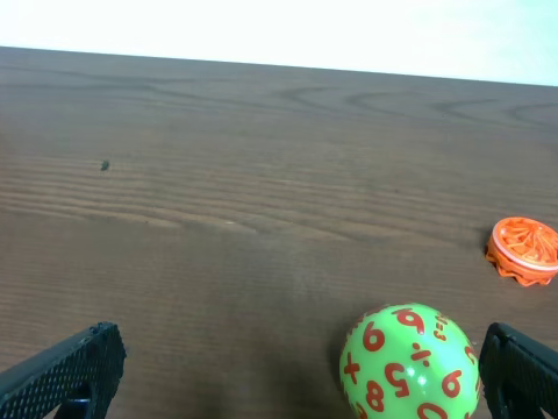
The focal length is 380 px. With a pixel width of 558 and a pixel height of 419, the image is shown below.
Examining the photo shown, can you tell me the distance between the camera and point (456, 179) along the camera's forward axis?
14.10 inches

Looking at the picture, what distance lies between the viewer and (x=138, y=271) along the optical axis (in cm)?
26.9

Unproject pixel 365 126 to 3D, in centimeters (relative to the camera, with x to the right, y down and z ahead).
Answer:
(10.0, -9.6, 43.1)

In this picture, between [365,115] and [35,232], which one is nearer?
[35,232]

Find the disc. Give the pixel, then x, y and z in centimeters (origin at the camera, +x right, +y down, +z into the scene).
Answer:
(528, 247), at (17.7, 2.7, 25.9)

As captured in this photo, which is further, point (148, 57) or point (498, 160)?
point (148, 57)

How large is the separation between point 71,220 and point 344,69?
420 millimetres

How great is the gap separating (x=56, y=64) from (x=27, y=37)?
86mm

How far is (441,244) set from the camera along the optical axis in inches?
11.55

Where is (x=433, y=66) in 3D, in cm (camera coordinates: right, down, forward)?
(22.5, -20.8, 53.8)

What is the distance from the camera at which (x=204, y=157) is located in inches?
14.76

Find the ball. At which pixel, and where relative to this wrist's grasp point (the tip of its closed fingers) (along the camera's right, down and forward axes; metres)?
[409,363], offset (0.051, 0.030, 0.059)

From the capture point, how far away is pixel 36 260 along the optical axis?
0.275 metres

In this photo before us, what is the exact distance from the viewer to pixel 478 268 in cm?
27.5

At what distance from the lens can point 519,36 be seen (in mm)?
498

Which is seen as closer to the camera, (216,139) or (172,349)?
(172,349)

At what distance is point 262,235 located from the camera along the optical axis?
29.7 centimetres

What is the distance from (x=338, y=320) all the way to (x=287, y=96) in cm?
32.5

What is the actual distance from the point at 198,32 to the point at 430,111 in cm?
33.9
